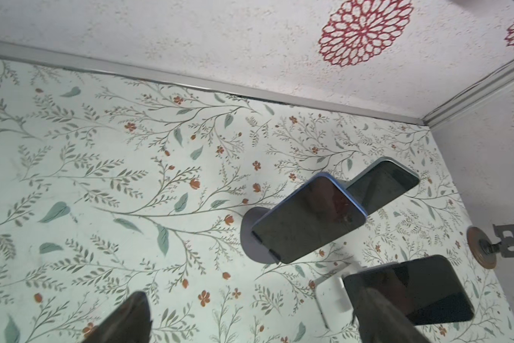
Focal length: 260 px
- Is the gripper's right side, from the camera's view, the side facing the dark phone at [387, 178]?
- yes
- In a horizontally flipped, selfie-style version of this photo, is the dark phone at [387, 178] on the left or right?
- left
